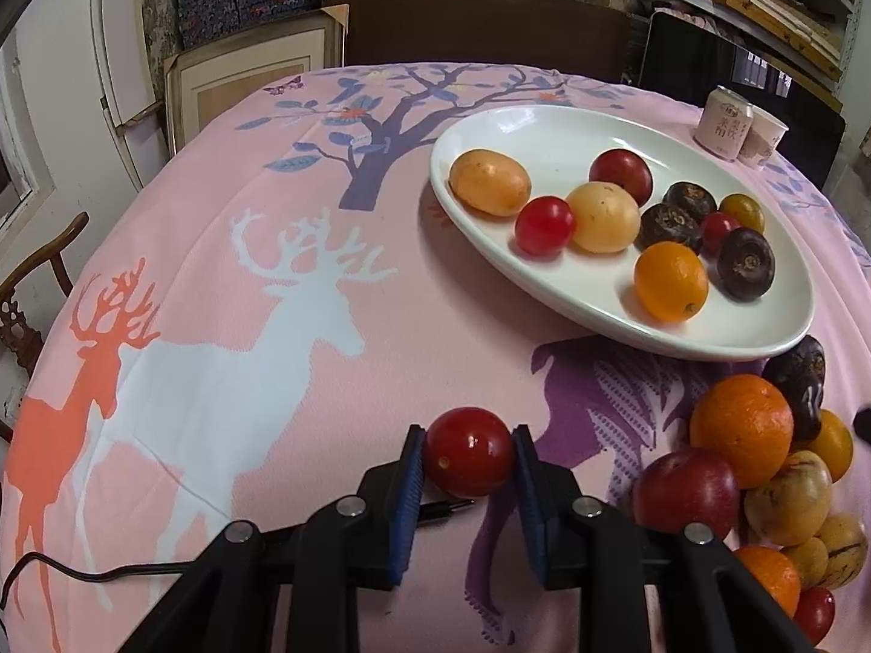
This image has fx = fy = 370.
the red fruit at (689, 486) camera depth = 9.3 centimetres
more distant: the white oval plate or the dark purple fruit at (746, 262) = the white oval plate
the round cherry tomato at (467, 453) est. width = 2.7 centimetres
